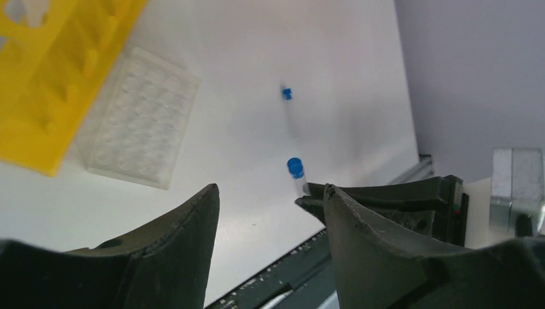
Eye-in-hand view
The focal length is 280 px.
Input: What forward advance puts the fingertips level with the yellow tube rack at pixel [35, 58]? Give it in inches. Round it.
Output: 4in.
Input: Say whether the bottle at pixel [294, 162] is less than 2.5in from the pincer tips.
A. No
B. Yes
Output: A.
Input: How should I move, left or right, to get my gripper in line with the yellow tube rack at pixel [35, 58]?
A. left
B. right
Output: A.
